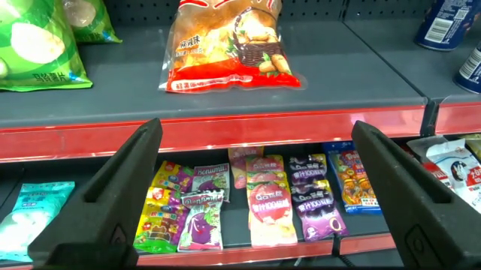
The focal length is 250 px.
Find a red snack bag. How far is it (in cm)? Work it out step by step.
Location: (224, 53)
Edges: (167, 46), (281, 46)
Apparent span = 281 - 167 = 114 px
Actual span ~ 15.0 cm
Depth = focal length * actual span / apparent span = 250 * 15.0 / 114 = 32.9 cm
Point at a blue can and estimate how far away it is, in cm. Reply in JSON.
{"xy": [452, 16], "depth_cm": 39.1}
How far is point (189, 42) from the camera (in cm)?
32.1
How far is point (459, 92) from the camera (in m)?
0.332
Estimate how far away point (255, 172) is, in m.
0.715
